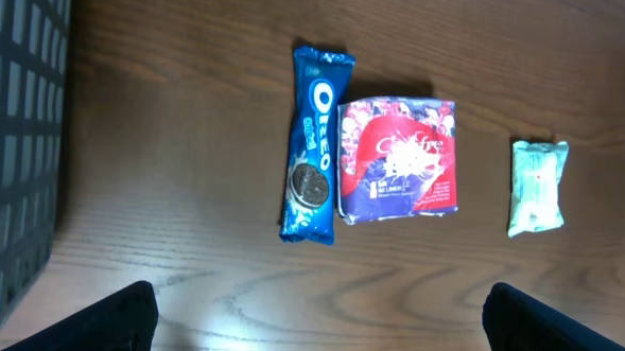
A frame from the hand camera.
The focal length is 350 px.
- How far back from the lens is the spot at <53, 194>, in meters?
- Depth: 0.286 meters.
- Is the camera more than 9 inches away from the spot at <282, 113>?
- Yes
